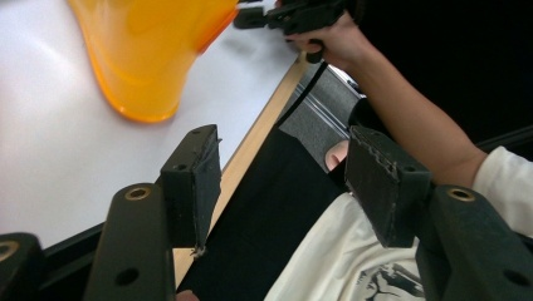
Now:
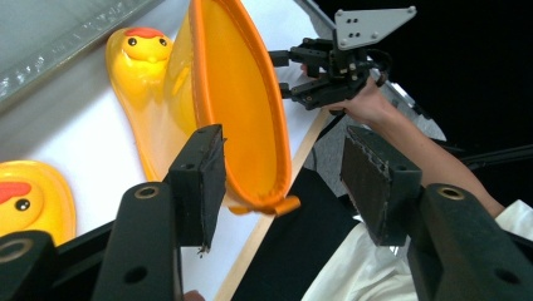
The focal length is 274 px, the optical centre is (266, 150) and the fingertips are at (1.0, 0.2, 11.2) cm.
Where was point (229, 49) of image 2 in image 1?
out of view
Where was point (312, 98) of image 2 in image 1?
[290, 17]
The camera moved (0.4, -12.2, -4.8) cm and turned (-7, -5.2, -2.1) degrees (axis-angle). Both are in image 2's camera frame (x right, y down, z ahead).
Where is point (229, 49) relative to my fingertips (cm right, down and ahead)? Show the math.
Same point in image 1: out of view, so can't triangulate
Depth: about 17.7 cm
Right of the camera = (x - centre x) * depth / focal length = (229 - 266) * 17.7 / 274 = -2.4 cm
Down from the camera = (y - centre y) * depth / focal length = (49 - 150) * 17.7 / 274 = -6.5 cm
From the fingertips = (right, down, depth) - fingertips = (-2.4, -6.5, 17.7) - (1.0, 0.2, 11.2) = (-3.4, -6.7, 6.5) cm
Between the fingers? no
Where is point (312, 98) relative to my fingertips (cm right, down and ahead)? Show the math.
Same point in image 1: (290, 17)
Lens distortion: small
With the camera's turn undone = (290, 17) rotated by (7, 5.2, 2.1) degrees = (324, -28)
Disparity in y = -28 - 98 = -126 px
Pixels from centre = -28 - 150 = -178 px
Depth = (focal length * move down - pixels from centre * move ahead) / disparity = (274 * (-12.2) - (-178) * (-4.8)) / (-126) = (-3342.8 - 854.4) / (-126) = -4197.2 / (-126) = 33.3 cm
Right of the camera = (x - centre x) * depth / focal length = (312 - 266) * 33.3 / 274 = 5.6 cm
Down from the camera = (y - centre y) * depth / focal length = (98 - 150) * 33.3 / 274 = -6.3 cm
From the fingertips = (right, down, depth) - fingertips = (5.6, -6.3, 33.3) - (1.0, 0.2, 11.2) = (4.6, -6.5, 22.1) cm
Between the fingers? no
